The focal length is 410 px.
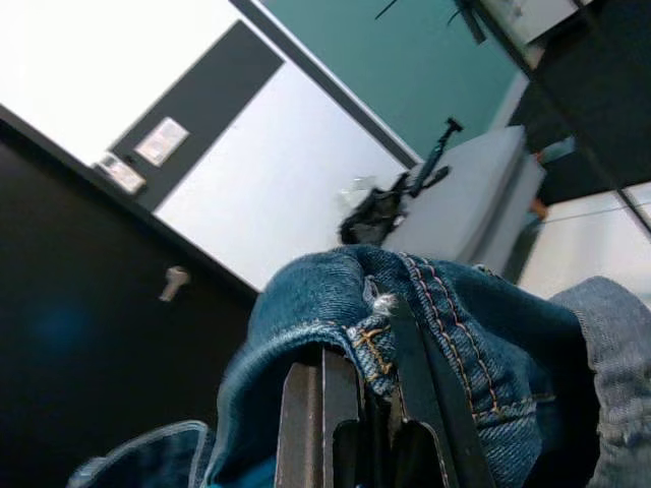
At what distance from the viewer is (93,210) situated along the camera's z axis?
123.2 cm

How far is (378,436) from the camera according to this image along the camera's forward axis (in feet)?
0.23

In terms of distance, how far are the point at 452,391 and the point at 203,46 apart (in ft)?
4.99

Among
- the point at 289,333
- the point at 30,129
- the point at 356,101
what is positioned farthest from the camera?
the point at 356,101

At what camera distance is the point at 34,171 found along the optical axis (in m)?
1.18

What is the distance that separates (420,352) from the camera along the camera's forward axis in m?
0.08

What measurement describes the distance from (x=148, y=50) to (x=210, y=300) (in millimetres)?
822

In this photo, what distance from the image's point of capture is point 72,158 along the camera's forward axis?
1.19 m

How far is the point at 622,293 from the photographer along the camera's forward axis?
136mm

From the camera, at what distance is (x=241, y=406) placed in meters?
0.10

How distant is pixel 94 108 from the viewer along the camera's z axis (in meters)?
1.22

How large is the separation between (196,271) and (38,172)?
1.750 ft

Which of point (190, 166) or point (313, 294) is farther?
point (190, 166)

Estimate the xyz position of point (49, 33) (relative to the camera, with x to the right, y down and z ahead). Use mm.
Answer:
(-801, -596, 1194)

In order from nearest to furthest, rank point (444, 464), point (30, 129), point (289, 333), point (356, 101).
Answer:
point (444, 464), point (289, 333), point (30, 129), point (356, 101)

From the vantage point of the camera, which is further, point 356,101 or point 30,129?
point 356,101

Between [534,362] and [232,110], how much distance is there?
1.40 metres

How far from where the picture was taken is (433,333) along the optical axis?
0.11 metres

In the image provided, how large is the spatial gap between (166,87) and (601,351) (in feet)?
4.66

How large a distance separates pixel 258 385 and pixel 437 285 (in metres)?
0.06

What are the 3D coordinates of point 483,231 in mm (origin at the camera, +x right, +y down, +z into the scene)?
(427, -18, 1101)

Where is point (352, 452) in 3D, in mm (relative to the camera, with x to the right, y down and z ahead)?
(5, 35, 67)

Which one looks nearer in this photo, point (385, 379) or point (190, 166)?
point (385, 379)
